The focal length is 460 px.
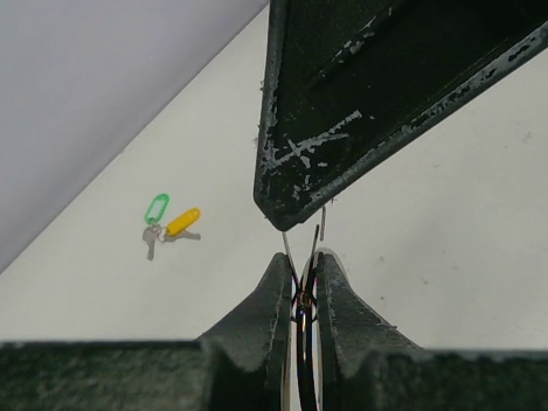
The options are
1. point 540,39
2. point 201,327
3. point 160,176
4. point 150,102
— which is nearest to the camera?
point 540,39

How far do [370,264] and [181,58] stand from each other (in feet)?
1.711

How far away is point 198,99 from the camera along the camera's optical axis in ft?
2.437

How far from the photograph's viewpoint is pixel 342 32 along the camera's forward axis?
0.102m

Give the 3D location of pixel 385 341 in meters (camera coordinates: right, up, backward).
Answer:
(0.019, -0.023, -0.076)

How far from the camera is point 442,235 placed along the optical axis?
436mm

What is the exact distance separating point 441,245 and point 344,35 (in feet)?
1.203

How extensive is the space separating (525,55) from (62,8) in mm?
680

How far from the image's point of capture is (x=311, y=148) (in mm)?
111

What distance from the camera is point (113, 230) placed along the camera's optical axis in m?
0.623

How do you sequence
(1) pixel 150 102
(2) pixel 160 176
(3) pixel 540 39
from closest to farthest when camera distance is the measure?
1. (3) pixel 540 39
2. (2) pixel 160 176
3. (1) pixel 150 102

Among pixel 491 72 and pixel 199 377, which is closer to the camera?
pixel 199 377

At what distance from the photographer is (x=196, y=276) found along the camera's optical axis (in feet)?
1.712

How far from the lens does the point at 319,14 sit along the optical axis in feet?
0.336

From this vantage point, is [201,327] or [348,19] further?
[201,327]

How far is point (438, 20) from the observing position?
94 mm

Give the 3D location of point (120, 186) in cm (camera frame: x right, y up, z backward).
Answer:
(-21.9, 2.8, -67.7)

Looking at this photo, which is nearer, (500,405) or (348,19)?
(500,405)

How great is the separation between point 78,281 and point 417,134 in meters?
0.570

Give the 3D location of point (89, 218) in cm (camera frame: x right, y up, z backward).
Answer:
(-25.6, -1.9, -65.7)

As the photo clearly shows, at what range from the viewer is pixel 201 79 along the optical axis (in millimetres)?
773

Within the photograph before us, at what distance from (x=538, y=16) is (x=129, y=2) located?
28.14 inches

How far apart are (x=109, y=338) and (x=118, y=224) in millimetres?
166
